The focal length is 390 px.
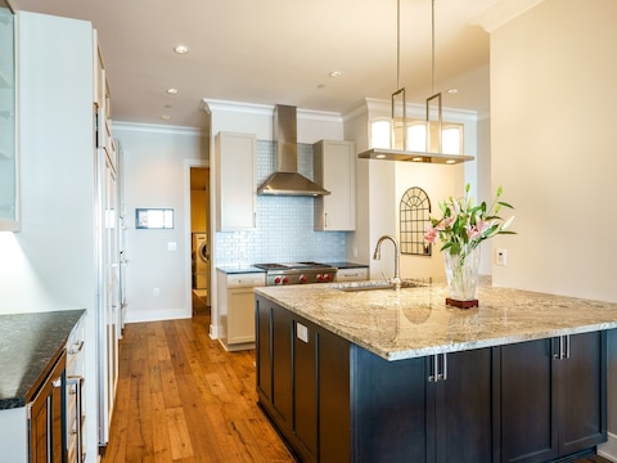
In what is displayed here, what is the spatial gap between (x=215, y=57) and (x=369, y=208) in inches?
96.1

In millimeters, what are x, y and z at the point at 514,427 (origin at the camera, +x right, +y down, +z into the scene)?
(1019, 974, 2030)

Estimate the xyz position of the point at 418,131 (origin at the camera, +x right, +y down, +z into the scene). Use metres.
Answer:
(0.69, -0.63, 2.56)

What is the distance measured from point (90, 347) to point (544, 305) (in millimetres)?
2462

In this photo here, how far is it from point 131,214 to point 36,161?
12.0ft

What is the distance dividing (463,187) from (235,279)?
330cm

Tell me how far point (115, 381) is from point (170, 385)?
507 mm

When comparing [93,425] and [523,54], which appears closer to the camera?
[93,425]

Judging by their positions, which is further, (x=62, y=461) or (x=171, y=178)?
(x=171, y=178)

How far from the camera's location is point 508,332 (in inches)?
66.0

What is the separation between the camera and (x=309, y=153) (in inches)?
201

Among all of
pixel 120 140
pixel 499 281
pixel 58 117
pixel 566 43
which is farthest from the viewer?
pixel 120 140

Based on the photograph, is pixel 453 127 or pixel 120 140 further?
pixel 120 140

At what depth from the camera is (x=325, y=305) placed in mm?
2215

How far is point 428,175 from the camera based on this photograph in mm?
5876

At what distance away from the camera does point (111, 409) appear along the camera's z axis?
104 inches

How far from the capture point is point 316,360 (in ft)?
6.59

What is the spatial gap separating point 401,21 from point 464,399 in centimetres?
254

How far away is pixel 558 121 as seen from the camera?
2553 mm

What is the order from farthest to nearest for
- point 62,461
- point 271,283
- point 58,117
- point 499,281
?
point 271,283, point 499,281, point 58,117, point 62,461

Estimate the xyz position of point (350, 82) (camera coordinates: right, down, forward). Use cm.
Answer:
(42, -154, 413)

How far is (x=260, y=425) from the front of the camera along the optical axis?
266 centimetres

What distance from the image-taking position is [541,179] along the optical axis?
2658 mm
